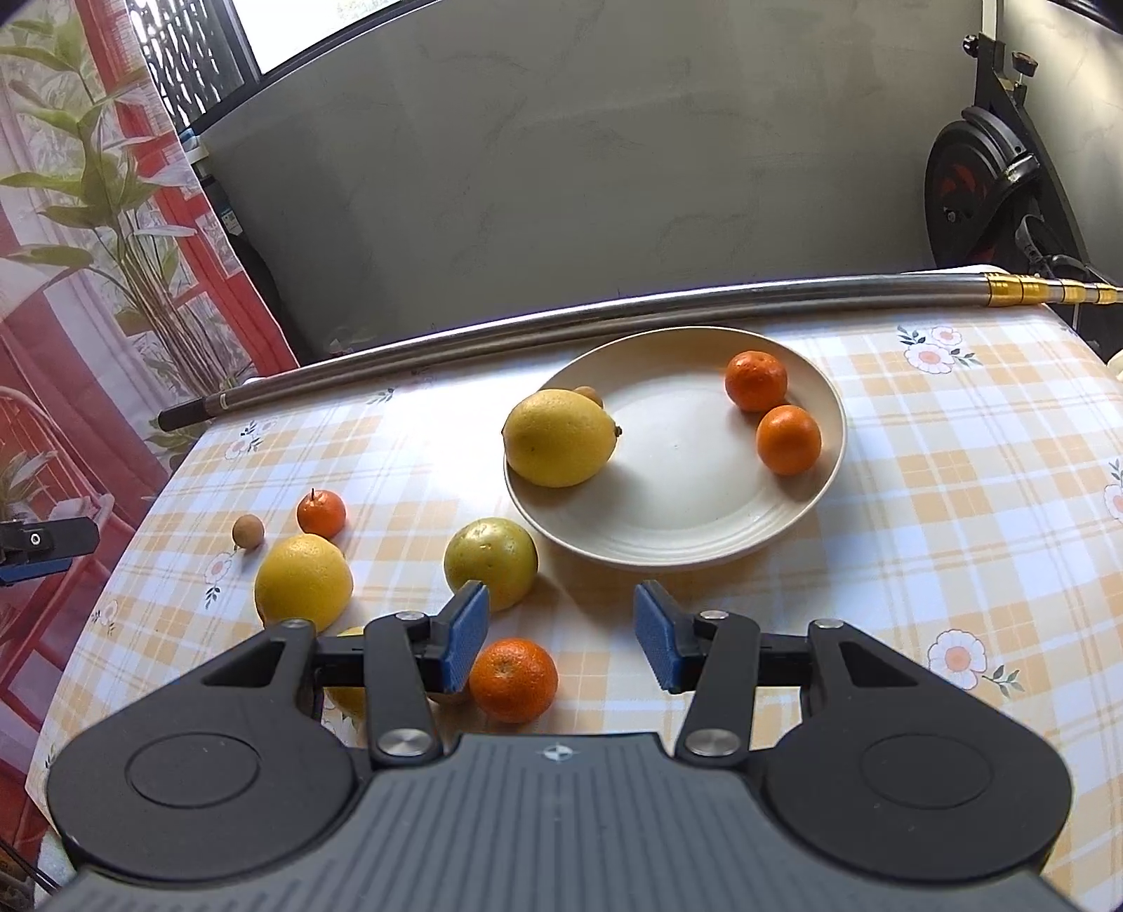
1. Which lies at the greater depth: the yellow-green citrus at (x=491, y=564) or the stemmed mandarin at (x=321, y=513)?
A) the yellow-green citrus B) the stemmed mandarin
B)
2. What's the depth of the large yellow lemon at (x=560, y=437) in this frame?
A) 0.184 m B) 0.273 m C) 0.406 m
B)
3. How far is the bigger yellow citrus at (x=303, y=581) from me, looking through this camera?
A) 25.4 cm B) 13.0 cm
A)
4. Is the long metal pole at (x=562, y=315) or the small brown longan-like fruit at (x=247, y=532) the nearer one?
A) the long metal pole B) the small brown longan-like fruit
B)
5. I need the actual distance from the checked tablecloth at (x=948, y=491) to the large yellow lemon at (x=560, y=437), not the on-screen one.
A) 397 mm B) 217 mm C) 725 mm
B)
